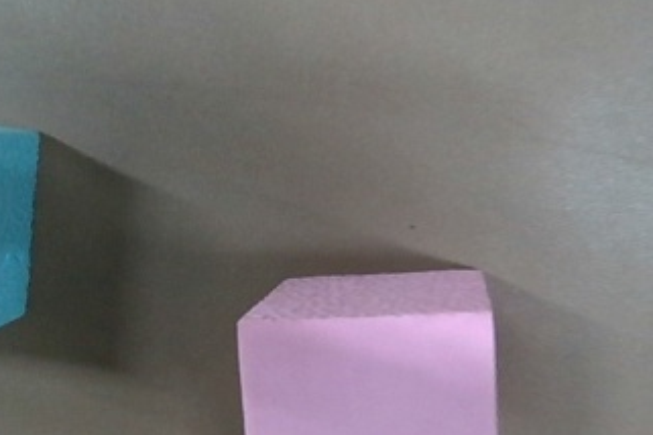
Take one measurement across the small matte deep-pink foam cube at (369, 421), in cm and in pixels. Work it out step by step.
Actual size: about 5.7 cm
Opposite edges: (247, 427), (495, 415)
Size in pixels = sqrt((495 - 247)^2 + (427 - 415)^2) = 248 px
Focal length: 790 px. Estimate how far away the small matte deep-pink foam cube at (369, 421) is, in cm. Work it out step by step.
Distance = focal length * actual size / size in pixels = 790 * 5.7 / 248 = 18.2 cm
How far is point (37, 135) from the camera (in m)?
0.24
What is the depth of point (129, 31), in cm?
24.0
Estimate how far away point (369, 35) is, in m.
0.24
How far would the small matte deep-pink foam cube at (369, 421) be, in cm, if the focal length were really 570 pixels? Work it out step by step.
Distance = focal length * actual size / size in pixels = 570 * 5.7 / 248 = 13.1 cm
